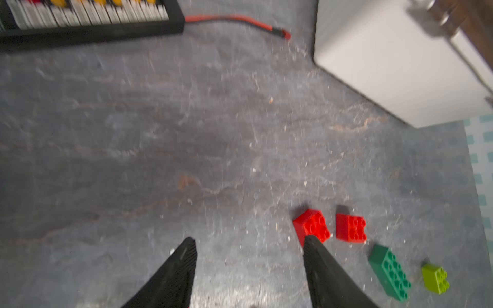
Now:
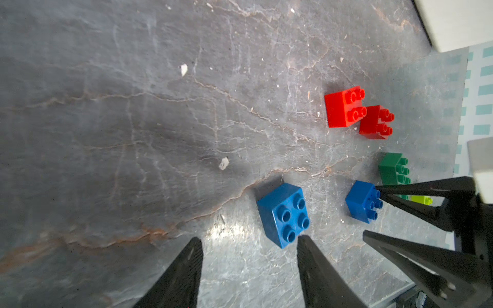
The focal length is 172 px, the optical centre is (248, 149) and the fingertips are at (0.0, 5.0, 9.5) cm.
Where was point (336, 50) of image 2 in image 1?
[299, 179]
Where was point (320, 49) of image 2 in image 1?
[282, 186]
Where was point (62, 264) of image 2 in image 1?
out of view
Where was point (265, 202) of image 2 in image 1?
out of view
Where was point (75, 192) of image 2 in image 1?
out of view
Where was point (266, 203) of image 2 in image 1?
out of view
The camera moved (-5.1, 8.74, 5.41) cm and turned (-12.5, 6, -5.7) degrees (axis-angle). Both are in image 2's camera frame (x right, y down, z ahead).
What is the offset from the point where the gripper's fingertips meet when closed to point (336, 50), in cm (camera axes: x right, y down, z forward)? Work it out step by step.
Match in image 1: (299, 179)
Lens distortion: small, but non-square pixels can throw off triangulation
Estimated depth: about 17.8 cm
Right of the camera: about 9.2 cm
Down from the camera: about -9.6 cm
From the fingertips = (right, down, depth) - fingertips = (9.2, -9.6, 17.8) - (0.0, 5.0, 9.5) = (9.2, -14.6, 8.3) cm
Is that point where the fingertips would close? no
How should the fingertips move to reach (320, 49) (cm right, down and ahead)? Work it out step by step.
Match in image 1: (282, 186)
Lens distortion: small, but non-square pixels can throw off triangulation
Estimated depth: about 16.5 cm
Right of the camera: about 6.9 cm
Down from the camera: about -9.0 cm
From the fingertips = (right, down, depth) - fingertips = (6.9, -9.0, 16.5) - (0.0, 5.0, 9.5) = (6.9, -14.0, 7.0) cm
Is that point where the fingertips would close? no
